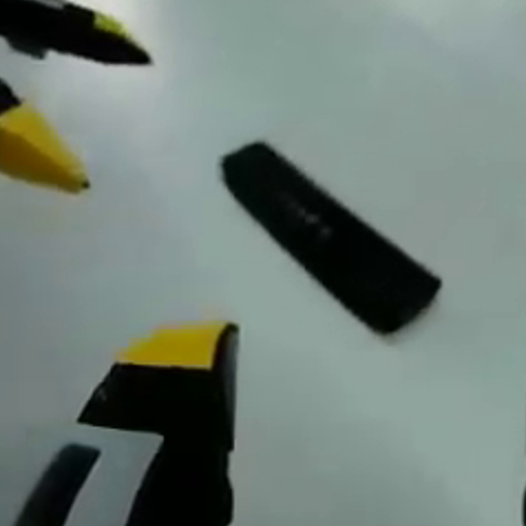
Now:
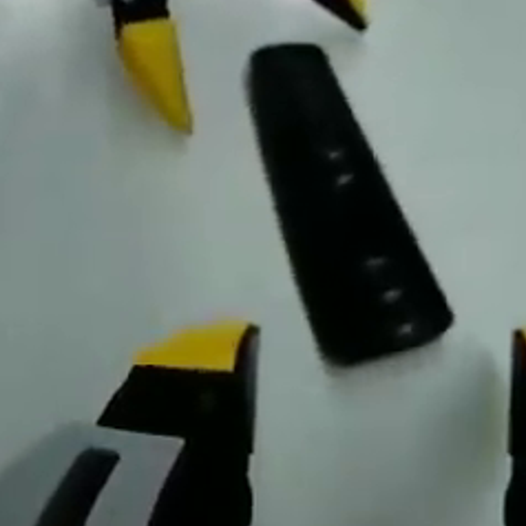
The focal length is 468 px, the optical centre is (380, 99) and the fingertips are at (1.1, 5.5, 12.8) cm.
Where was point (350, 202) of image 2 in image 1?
[339, 241]
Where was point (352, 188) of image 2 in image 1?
[333, 235]
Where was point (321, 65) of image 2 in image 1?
[272, 156]
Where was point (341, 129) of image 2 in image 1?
[309, 198]
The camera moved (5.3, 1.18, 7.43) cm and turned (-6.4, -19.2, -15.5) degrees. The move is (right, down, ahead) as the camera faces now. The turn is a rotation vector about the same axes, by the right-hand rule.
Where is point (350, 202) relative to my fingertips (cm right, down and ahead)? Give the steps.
Match in image 1: (339, 241)
Lens distortion: small
Corrected for the turn = (339, 241) rotated by (6.4, 19.2, 15.5) degrees = (466, 193)
Parallax in x = 466 - 350 = 116 px
Pixels from centre = 466 - 380 = 86 px
Depth = (focal length * move right - pixels from centre * move ahead) / parallax = (468 * 5.3 - 86 * 7.43) / 116 = (2480.4 - 638.98) / 116 = 1841.42 / 116 = 15.9 cm
Right of the camera = (x - centre x) * depth / focal length = (350 - 380) * 15.9 / 468 = -1.0 cm
Down from the camera = (y - centre y) * depth / focal length = (202 - 99) * 15.9 / 468 = 3.5 cm
From the fingertips = (right, down, depth) - fingertips = (-1.0, 3.5, 15.9) - (1.1, 5.5, 12.8) = (-2.1, -2.0, 3.1) cm
If I closed now, would that point be between the fingertips? no
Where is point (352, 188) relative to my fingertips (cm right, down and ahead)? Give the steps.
Match in image 1: (333, 235)
Lens distortion: small
Corrected for the turn = (333, 235) rotated by (6.4, 19.2, 15.5) degrees = (462, 185)
Parallax in x = 462 - 352 = 110 px
Pixels from centre = 462 - 380 = 82 px
Depth = (focal length * move right - pixels from centre * move ahead) / parallax = (468 * 5.3 - 82 * 7.43) / 110 = (2480.4 - 609.26) / 110 = 1871.14 / 110 = 17.0 cm
Right of the camera = (x - centre x) * depth / focal length = (352 - 380) * 17.0 / 468 = -1.0 cm
Down from the camera = (y - centre y) * depth / focal length = (188 - 99) * 17.0 / 468 = 3.2 cm
From the fingertips = (right, down, depth) - fingertips = (-1.0, 3.2, 17.0) - (1.1, 5.5, 12.8) = (-2.1, -2.3, 4.2) cm
If I closed now, would that point be between the fingertips? no
